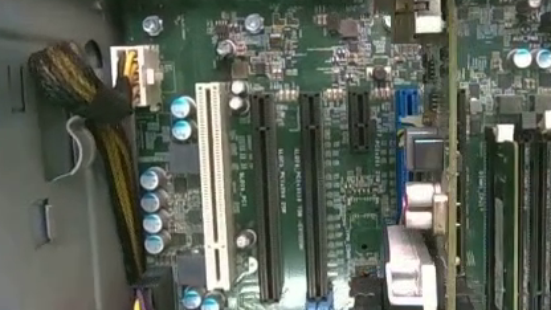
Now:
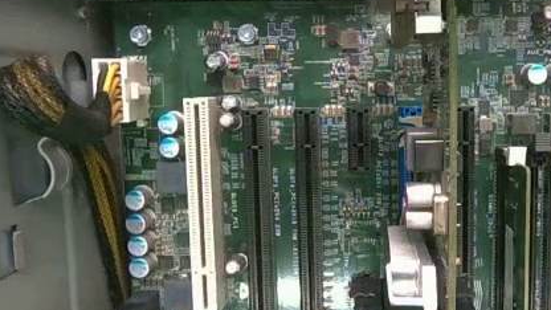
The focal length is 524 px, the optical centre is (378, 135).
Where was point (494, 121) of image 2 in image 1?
[484, 102]
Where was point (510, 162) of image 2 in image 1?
[499, 139]
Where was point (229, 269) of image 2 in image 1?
[239, 244]
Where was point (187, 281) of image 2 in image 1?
[199, 256]
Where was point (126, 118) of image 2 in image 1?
[143, 102]
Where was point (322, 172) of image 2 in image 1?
[325, 152]
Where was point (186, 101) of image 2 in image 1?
[198, 86]
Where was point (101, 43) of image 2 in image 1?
[115, 33]
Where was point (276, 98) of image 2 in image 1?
[281, 83]
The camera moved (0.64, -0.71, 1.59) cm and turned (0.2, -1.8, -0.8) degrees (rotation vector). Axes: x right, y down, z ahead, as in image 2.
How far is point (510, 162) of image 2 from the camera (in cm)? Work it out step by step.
Match in image 1: (499, 139)
Lens distortion: small
With the camera's turn undone = (499, 139) rotated by (-0.2, 1.8, 0.8) degrees = (516, 143)
Disparity in y = 143 − 162 = -19 px
Pixels from centre = 143 − 135 = 8 px
Depth = (focal length × move down − pixels from centre × move ahead) / disparity = (524 × (-0.71) − 8 × 1.59) / (-19) = (-372.04 − 12.72) / (-19) = -384.76 / (-19) = 20.3 cm
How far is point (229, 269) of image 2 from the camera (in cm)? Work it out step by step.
Match in image 1: (239, 244)
Lens distortion: small
With the camera's turn undone = (239, 244) rotated by (-0.2, 1.8, 0.8) degrees = (255, 243)
Disparity in x = 255 − 229 = 26 px
Pixels from centre = 255 − 378 = -123 px
Depth = (focal length × move right − pixels from centre × move ahead) / disparity = (524 × 0.64 − (-123) × 1.59) / 26 = (335.36 − (-195.57)) / 26 = 530.93 / 26 = 20.4 cm
